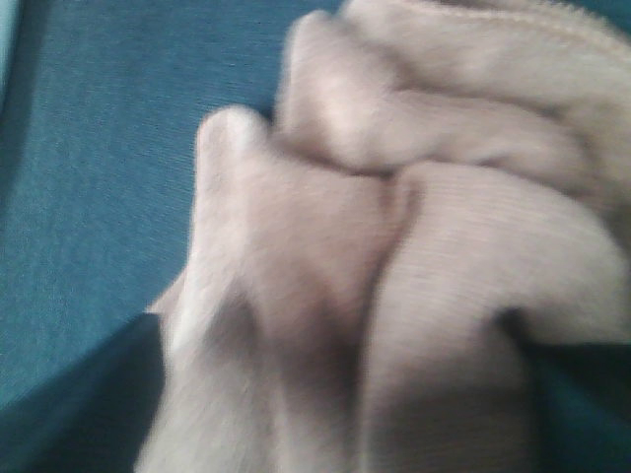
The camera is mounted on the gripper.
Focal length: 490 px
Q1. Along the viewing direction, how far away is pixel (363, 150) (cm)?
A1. About 11.4 centimetres from the camera.

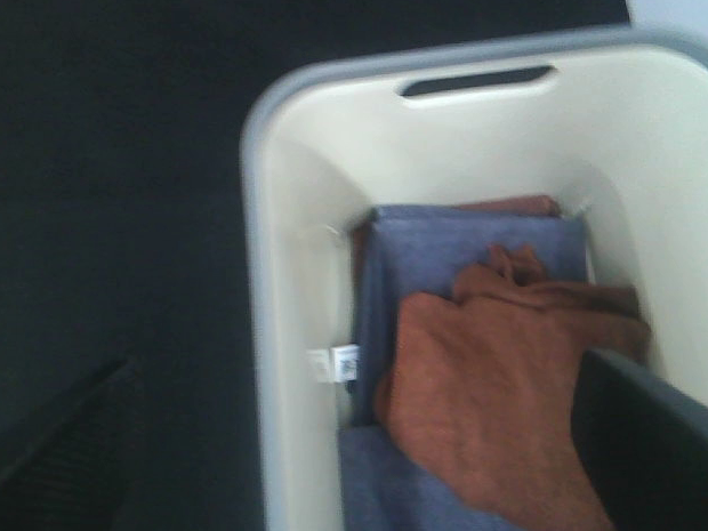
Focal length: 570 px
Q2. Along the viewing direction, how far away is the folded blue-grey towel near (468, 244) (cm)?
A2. About 39.2 centimetres from the camera.

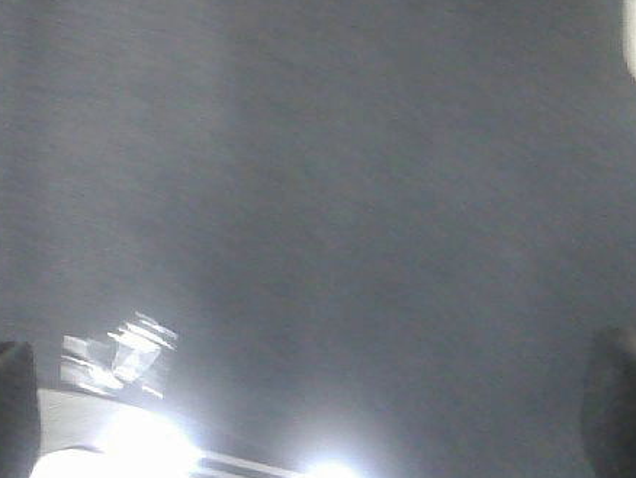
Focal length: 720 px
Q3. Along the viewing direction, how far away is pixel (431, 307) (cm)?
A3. About 39.6 centimetres from the camera.

